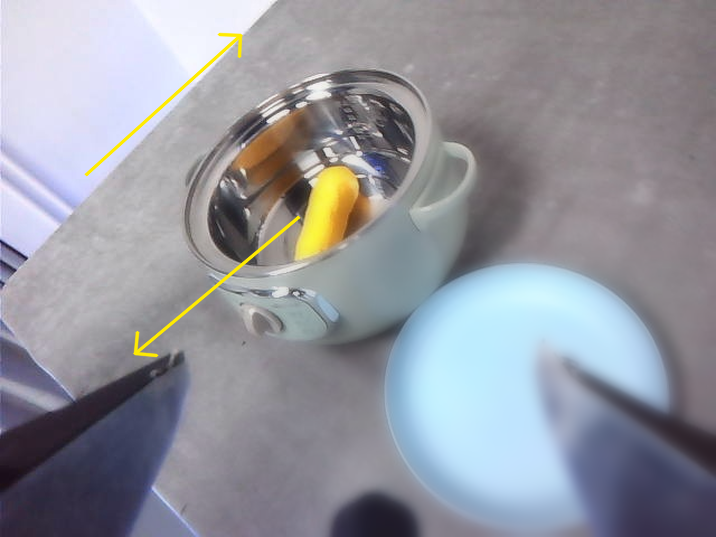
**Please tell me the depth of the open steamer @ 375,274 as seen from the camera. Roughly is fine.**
around 391 millimetres

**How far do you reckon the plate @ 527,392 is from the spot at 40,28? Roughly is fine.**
around 1397 millimetres

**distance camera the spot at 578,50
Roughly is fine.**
around 581 millimetres

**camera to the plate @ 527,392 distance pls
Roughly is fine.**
around 385 millimetres

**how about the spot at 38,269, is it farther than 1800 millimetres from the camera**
no

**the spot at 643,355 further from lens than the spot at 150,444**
yes

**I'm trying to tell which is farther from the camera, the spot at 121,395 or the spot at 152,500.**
the spot at 152,500

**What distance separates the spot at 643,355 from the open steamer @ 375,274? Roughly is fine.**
around 201 millimetres

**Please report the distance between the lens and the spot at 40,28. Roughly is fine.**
around 1210 millimetres

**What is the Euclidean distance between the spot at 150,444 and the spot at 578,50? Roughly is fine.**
around 623 millimetres

